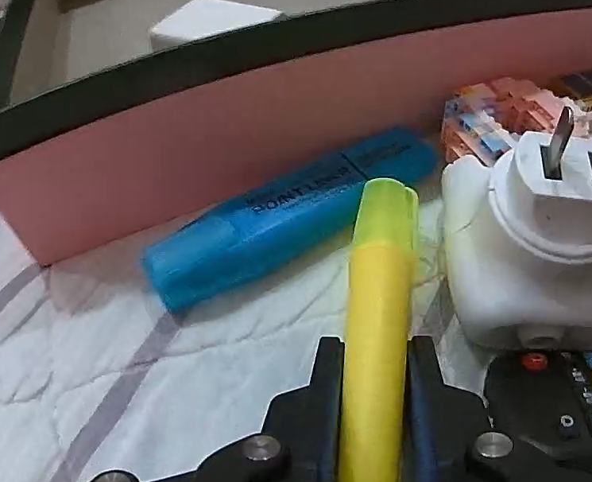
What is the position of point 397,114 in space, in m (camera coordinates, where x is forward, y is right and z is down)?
(0.164, 0.035, -0.044)

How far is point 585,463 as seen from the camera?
80 millimetres

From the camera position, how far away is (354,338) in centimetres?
10.8

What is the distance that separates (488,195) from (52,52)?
231 mm

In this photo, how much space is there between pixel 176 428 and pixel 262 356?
0.100 feet

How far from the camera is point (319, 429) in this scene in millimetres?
86

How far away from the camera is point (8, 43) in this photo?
15.8cm

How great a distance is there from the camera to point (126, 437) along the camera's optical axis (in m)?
0.116

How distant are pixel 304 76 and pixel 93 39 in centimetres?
17.0

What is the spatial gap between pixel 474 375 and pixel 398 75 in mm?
96

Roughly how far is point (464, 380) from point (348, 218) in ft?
0.196

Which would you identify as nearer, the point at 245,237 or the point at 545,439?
the point at 545,439

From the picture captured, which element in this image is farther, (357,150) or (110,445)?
(357,150)

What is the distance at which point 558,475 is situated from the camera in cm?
6.4

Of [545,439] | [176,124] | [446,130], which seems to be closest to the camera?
[545,439]

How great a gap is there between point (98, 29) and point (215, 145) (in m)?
0.167

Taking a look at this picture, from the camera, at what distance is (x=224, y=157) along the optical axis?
5.95 inches

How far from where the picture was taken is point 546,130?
0.487ft

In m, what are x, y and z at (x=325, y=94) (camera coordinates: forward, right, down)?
(0.148, 0.008, -0.046)

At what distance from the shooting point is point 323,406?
93 millimetres

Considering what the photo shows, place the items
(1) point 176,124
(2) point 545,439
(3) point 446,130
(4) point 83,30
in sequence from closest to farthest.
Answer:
1. (2) point 545,439
2. (1) point 176,124
3. (3) point 446,130
4. (4) point 83,30

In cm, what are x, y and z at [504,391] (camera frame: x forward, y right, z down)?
(10.5, 4.8, 3.6)
